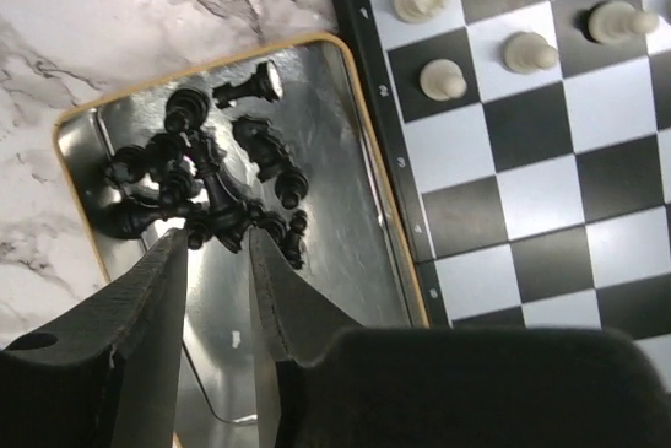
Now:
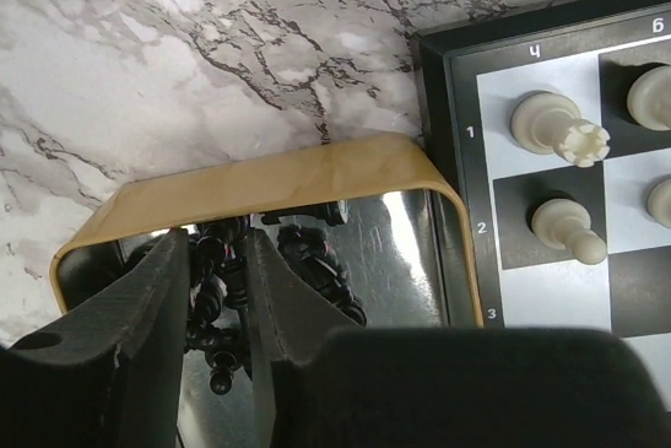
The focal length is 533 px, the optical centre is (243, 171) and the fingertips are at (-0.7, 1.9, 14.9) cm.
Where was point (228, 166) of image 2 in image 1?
[188, 67]
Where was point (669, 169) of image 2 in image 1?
[515, 28]
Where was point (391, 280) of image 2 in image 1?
[324, 150]
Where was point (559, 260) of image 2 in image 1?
[445, 111]
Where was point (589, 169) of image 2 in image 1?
[455, 33]
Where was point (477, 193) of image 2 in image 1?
[376, 63]
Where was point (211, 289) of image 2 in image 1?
[182, 171]
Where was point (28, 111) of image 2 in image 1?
[28, 39]
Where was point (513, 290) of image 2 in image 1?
[414, 140]
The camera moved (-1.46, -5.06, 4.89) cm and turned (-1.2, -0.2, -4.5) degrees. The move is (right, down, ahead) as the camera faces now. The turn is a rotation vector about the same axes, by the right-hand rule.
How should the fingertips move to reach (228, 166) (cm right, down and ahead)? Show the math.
Match in image 1: (188, 67)
Lens distortion: small
Corrected for the turn = (188, 67) rotated by (1.2, 0.2, 4.5) degrees = (198, 51)
Parallax in y = 51 − 166 = -115 px
Pixels from centre = 51 − 171 = -120 px
Depth = (focal length × move down − pixels from centre × move ahead) / parallax = (533 × (-5.06) − (-120) × 4.89) / (-115) = (-2696.98 − (-586.8)) / (-115) = -2110.18 / (-115) = 18.3 cm
Right of the camera = (x − centre x) × depth / focal length = (228 − 243) × 18.3 / 533 = -0.5 cm
Down from the camera = (y − centre y) × depth / focal length = (166 − 171) × 18.3 / 533 = -0.2 cm
From the fingertips = (right, down, depth) − fingertips = (-0.5, -0.2, 18.3) − (-0.7, 1.9, 14.9) = (0.2, -2.1, 3.4) cm
Is that point where the fingertips would close? no
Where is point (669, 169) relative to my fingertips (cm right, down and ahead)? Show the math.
Match in image 1: (515, 28)
Lens distortion: small
Corrected for the turn = (515, 28) rotated by (1.2, 0.2, 4.5) degrees = (530, 38)
Parallax in x = 530 − 669 = -139 px
Pixels from centre = 530 − 243 = 287 px
Depth = (focal length × move right − pixels from centre × move ahead) / parallax = (533 × (-1.46) − 287 × 4.89) / (-139) = (-778.18 − 1403.43) / (-139) = -2181.61 / (-139) = 15.7 cm
Right of the camera ≈ 12.7 cm
Down from the camera ≈ -0.1 cm
From the fingertips = (right, down, depth) − fingertips = (12.7, -0.1, 15.7) − (-0.7, 1.9, 14.9) = (13.4, -2.0, 0.8) cm
Is that point where the fingertips would close? no
